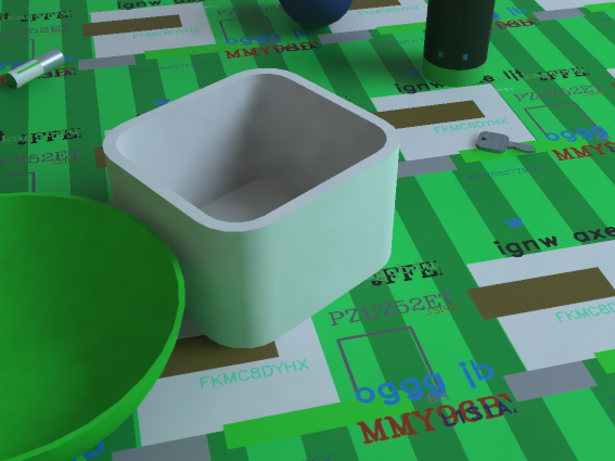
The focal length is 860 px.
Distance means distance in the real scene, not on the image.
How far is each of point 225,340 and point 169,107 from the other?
14.2 cm

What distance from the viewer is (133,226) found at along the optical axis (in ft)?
1.513

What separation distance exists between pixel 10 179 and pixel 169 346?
26.5 cm

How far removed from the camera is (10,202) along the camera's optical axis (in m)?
0.479

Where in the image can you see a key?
[500, 143]

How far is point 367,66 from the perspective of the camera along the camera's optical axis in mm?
720

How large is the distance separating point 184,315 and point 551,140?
31.1 cm

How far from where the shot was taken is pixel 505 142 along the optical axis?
62.5cm

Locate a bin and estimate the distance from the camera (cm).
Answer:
(247, 175), 58.2 cm

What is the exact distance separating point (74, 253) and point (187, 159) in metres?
0.095

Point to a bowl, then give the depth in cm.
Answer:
[23, 334], 47.3 cm

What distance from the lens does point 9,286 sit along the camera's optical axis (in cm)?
48.4

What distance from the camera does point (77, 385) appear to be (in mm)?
445

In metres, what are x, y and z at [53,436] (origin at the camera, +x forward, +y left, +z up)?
(0.418, 0.124, -0.101)

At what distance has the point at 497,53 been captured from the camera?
0.739m

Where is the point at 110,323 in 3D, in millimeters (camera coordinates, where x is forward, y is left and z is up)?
(467, 107, -51)

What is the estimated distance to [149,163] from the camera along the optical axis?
0.514m
